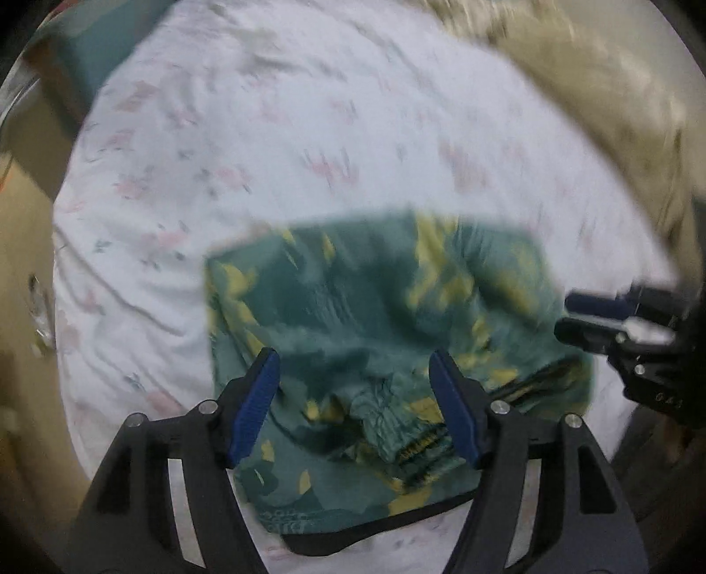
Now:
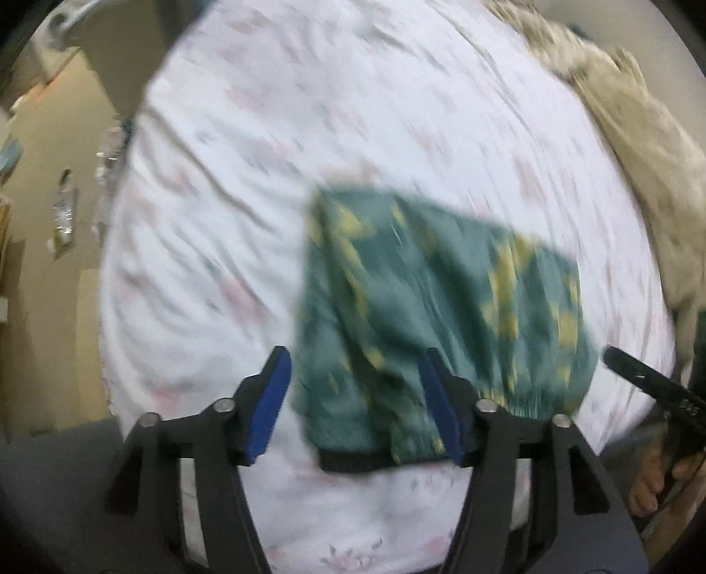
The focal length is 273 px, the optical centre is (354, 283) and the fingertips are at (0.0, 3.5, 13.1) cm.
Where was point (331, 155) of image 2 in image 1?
[214, 226]
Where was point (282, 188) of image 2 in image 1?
[174, 281]
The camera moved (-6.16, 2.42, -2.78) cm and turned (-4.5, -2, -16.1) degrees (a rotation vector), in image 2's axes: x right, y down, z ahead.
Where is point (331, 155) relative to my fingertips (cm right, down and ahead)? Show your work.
Match in image 1: (214, 226)
Lens distortion: too large to triangulate
Depth: about 21.5 cm
Right of the camera: about -2.0 cm
Down from the camera: about -10.9 cm
Offset = (right, down, depth) - fingertips = (-2.0, -10.9, 21.5) - (0.0, 3.5, 13.1) = (-2.0, -14.4, 8.4) cm
Between the fingers? no
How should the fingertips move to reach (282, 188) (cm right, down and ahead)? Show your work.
Match in image 1: (174, 281)
Lens distortion: too large to triangulate
Depth: about 19.6 cm
Right of the camera: about -5.5 cm
Down from the camera: about -7.3 cm
Offset = (right, down, depth) - fingertips = (-5.5, -7.3, 19.6) - (0.0, 3.5, 13.1) = (-5.5, -10.8, 6.5) cm
Between the fingers? no
